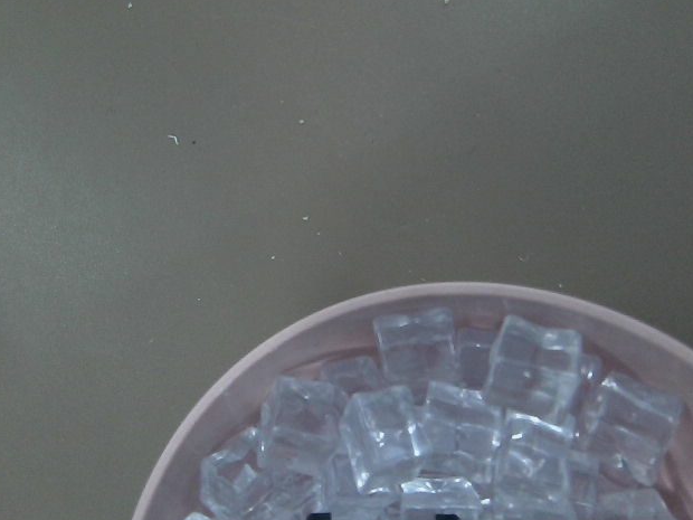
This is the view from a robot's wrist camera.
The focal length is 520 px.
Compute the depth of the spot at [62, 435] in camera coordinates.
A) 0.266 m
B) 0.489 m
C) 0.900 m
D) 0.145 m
A
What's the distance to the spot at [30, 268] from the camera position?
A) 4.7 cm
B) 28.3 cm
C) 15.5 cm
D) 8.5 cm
B
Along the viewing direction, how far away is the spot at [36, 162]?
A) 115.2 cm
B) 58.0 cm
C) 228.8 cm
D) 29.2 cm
D
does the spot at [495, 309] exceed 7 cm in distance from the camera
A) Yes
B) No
A
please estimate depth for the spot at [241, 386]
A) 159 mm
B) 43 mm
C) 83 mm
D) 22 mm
A
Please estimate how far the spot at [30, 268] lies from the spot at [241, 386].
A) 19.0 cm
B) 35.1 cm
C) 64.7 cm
A
